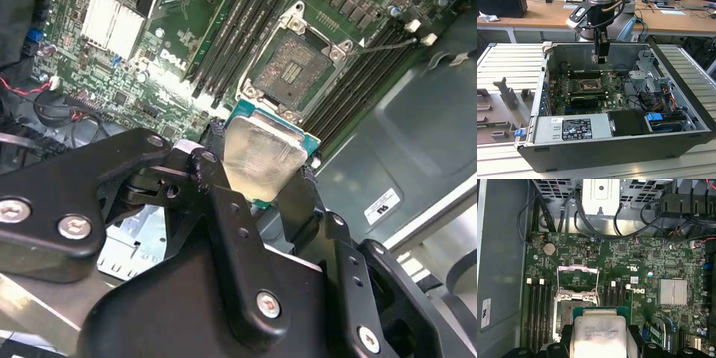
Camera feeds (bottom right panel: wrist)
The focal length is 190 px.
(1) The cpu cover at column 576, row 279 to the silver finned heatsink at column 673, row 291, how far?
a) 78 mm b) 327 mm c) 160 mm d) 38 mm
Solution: c
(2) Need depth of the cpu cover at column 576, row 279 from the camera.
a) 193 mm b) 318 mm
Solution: b
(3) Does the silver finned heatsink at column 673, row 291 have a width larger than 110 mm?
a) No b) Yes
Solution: a
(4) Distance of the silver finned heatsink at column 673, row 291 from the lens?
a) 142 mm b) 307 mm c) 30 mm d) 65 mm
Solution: b
